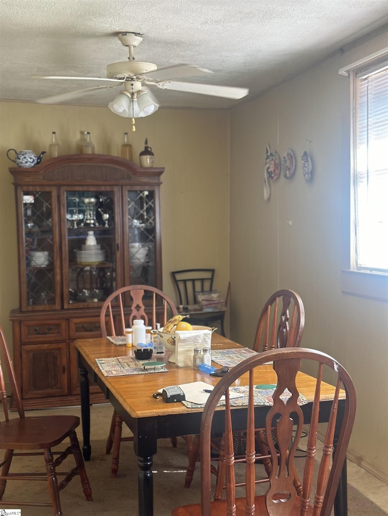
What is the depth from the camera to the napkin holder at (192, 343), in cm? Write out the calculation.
Opposite edges: (192, 330), (192, 366)
Actual span parallel to the image plane ≈ 17.3 cm
Apparent span = 366 - 330 = 36 px
Focal length ≈ 580 px
Depth = focal length × actual span / apparent span = 580 × 17.3 / 36 = 278.7 cm
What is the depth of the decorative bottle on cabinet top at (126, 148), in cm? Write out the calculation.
Opposite edges: (126, 132), (126, 160)
Actual span parallel to the image plane ≈ 23.8 cm
Apparent span = 160 - 132 = 28 px
Depth = focal length × actual span / apparent span = 580 × 23.8 / 28 = 493.0 cm
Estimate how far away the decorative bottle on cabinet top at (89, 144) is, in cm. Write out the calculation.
Opposite edges: (88, 131), (88, 154)
Actual span parallel to the image plane ≈ 19.0 cm
Apparent span = 154 - 131 = 23 px
Depth = focal length × actual span / apparent span = 580 × 19.0 / 23 = 479.1 cm
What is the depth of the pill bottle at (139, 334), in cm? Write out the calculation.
Opposite edges: (135, 319), (136, 346)
Actual span parallel to the image plane ≈ 14.7 cm
Apparent span = √((136 - 135)² + (346 - 319)²) = 27 px
Depth = focal length × actual span / apparent span = 580 × 14.7 / 27 = 315.8 cm
